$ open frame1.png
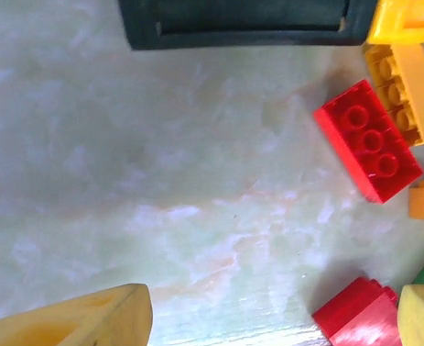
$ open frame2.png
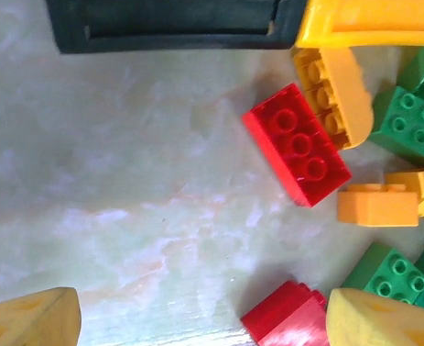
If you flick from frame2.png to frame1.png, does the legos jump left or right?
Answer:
right
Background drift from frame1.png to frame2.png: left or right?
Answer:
left
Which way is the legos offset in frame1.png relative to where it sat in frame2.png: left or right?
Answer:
right
